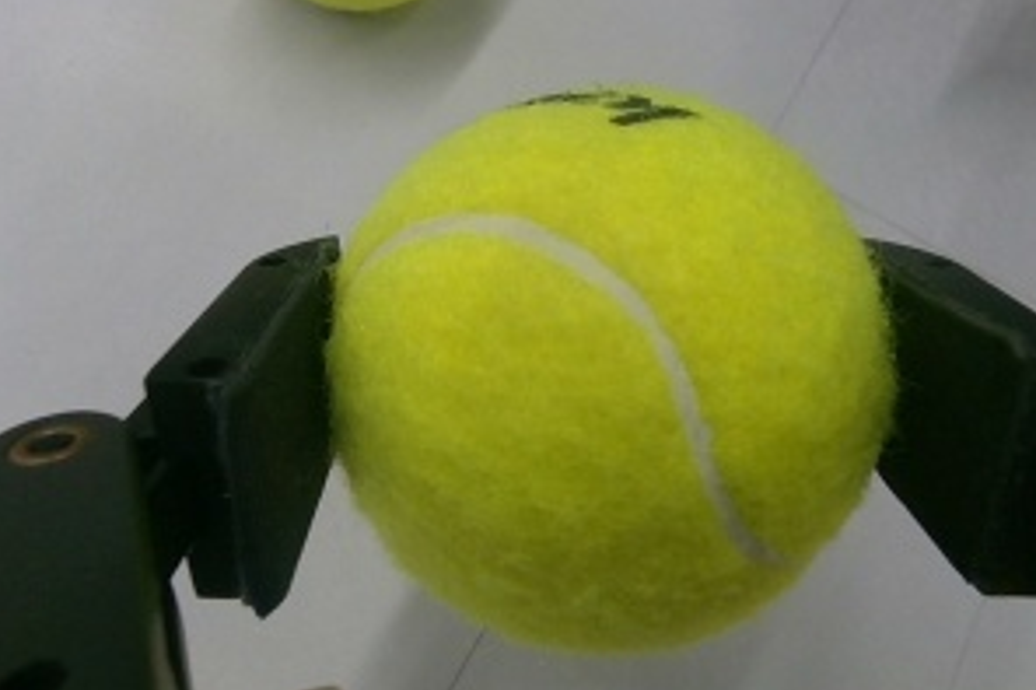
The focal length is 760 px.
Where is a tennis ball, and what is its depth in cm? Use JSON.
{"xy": [610, 359], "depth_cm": 7.7}
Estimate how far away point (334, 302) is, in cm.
9.8
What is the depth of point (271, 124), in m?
0.19
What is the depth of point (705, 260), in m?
0.08
